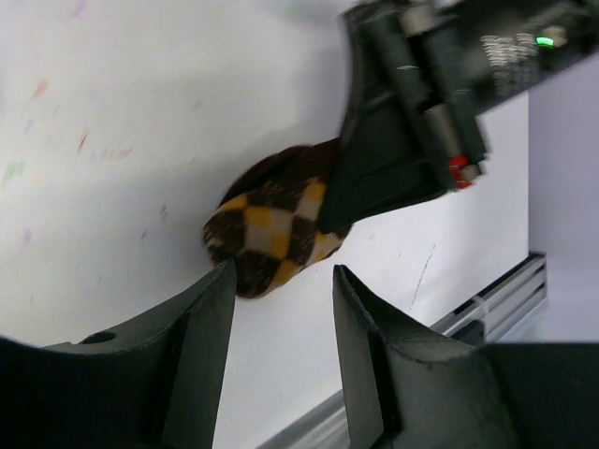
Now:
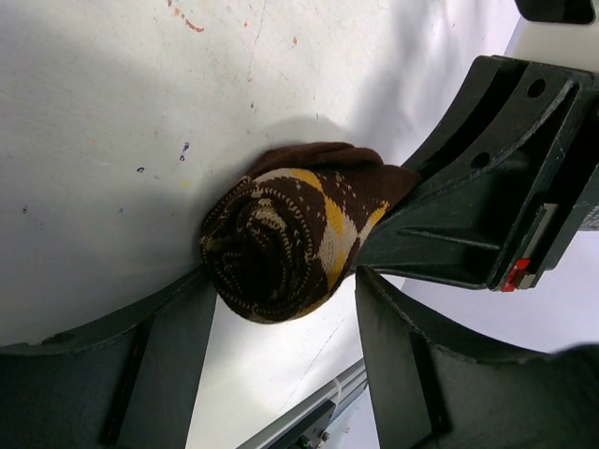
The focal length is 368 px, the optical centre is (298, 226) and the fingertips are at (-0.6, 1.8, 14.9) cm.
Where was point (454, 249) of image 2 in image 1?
[405, 174]
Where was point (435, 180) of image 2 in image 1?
[342, 138]
